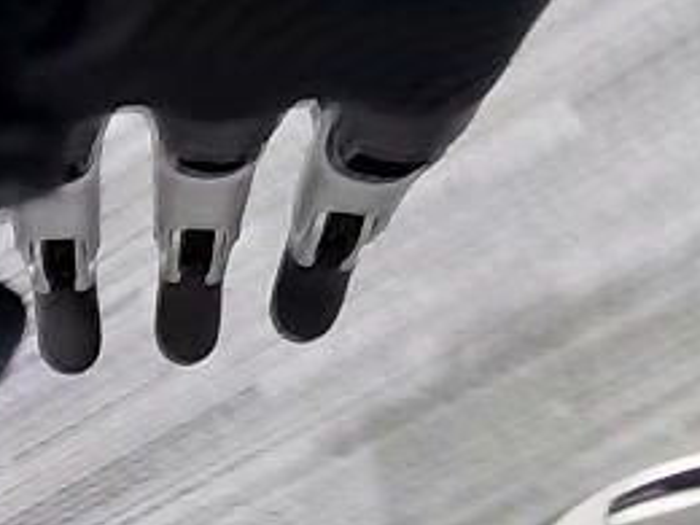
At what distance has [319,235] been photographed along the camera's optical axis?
144 mm

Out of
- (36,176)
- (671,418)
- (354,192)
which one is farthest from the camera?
(671,418)

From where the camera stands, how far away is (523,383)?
1.811 feet

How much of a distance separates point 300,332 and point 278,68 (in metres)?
0.112

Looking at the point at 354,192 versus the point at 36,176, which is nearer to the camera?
the point at 36,176

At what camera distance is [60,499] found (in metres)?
0.575

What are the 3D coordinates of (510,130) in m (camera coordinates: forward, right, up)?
(0.612, 0.099, 0.083)

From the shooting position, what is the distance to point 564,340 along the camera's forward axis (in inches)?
21.96

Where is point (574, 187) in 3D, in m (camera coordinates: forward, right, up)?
(0.591, 0.135, 0.043)

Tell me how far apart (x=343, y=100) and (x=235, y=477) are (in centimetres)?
51.0

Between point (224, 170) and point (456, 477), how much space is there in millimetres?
439

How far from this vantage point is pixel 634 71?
61.2cm

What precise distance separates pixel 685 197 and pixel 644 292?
62mm

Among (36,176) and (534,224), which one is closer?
(36,176)

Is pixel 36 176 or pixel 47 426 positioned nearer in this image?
pixel 36 176

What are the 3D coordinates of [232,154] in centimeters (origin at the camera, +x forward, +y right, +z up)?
(12.4, -1.7, 1.6)

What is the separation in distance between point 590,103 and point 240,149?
20.32 inches

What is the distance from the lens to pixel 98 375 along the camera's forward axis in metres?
0.603

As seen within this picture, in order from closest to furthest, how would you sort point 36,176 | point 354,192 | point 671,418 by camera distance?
point 36,176 → point 354,192 → point 671,418

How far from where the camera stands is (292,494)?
0.549 meters

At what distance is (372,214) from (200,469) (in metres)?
0.465

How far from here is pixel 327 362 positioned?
0.576m

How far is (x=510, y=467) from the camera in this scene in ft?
1.758
